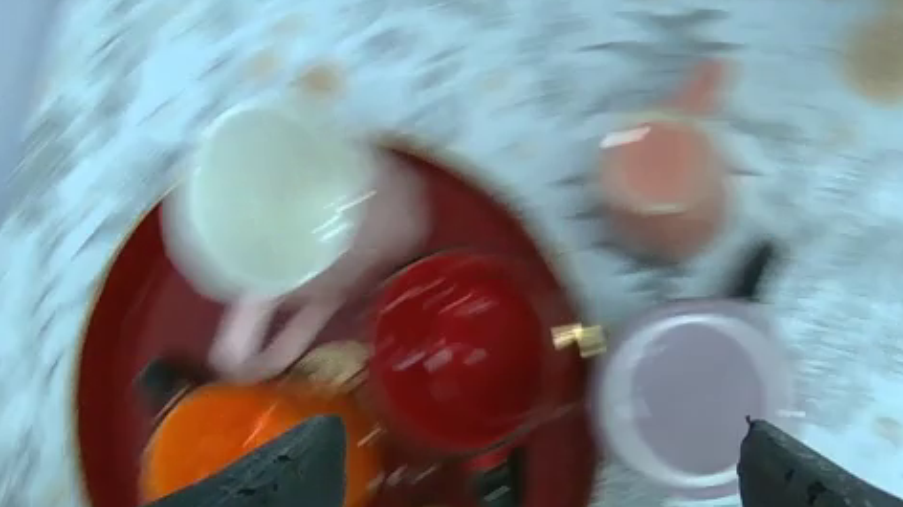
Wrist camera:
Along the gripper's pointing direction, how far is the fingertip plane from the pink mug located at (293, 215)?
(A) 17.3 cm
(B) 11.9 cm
(A) 17.3 cm
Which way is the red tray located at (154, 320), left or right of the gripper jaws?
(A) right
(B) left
(B) left
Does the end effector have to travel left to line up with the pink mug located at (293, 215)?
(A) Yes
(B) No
(A) Yes
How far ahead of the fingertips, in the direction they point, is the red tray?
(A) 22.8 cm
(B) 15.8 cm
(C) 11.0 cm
(A) 22.8 cm
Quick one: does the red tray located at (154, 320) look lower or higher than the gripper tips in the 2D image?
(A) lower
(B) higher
(B) higher
